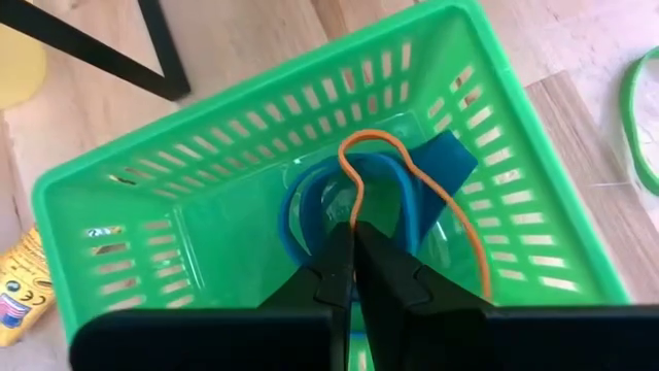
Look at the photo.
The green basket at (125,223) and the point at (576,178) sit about nineteen centimetres from each other.
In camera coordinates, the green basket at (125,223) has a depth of thirteen centimetres.
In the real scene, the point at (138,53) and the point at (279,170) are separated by ten centimetres, point to point.
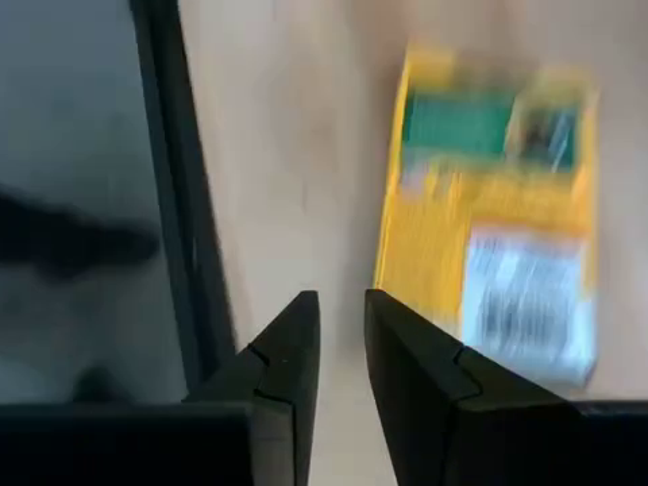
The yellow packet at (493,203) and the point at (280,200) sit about eight centimetres from each other.
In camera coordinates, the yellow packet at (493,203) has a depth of sixteen centimetres.
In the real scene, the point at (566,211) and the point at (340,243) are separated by eight centimetres, point to point.
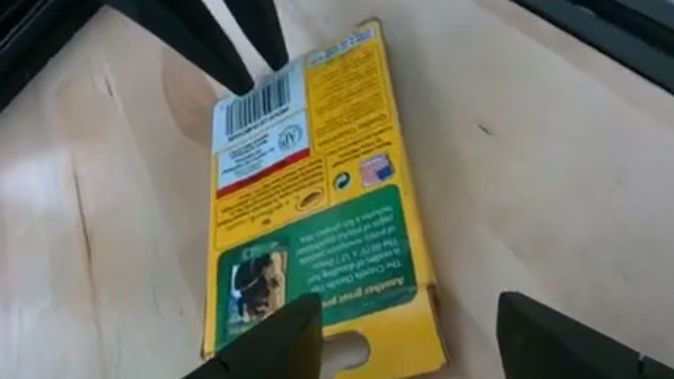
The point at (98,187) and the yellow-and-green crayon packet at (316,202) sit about thirteen centimetres from each other.
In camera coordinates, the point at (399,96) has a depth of sixteen centimetres.
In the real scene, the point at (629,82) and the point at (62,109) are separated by twenty-eight centimetres, point to point.
